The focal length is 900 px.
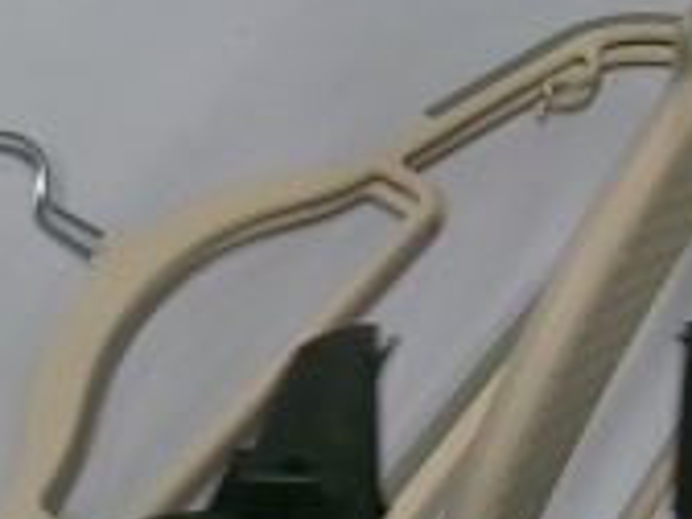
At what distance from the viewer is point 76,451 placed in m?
0.247

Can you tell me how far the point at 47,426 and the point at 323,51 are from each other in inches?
6.77

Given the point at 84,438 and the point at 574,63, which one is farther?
the point at 574,63

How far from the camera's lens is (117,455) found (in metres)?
0.245

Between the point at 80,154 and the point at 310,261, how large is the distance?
92 millimetres

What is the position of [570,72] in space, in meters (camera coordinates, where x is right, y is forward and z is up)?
(0.083, 0.330, 0.069)

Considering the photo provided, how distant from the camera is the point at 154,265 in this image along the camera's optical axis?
282 mm

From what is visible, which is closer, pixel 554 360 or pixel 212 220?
pixel 554 360

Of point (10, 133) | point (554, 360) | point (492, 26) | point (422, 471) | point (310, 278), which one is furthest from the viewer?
point (492, 26)

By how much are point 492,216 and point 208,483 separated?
0.124 m

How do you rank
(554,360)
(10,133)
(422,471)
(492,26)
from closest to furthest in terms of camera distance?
(554,360) < (422,471) < (10,133) < (492,26)

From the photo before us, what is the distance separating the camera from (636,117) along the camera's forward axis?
0.316 metres

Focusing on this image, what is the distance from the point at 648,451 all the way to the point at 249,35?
0.214 metres

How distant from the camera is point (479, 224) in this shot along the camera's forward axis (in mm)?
288

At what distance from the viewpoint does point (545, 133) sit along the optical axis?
0.312 m

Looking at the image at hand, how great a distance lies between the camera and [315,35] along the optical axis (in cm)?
35.0

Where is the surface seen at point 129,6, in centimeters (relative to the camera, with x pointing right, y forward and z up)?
(-8.2, 36.4, 9.6)

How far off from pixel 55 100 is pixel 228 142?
0.066 metres

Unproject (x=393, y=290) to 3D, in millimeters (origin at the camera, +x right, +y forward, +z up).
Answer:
(15, 274, -10)

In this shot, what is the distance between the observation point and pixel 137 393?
25.6cm

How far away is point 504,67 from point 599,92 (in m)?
0.036

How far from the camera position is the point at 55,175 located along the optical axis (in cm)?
31.1
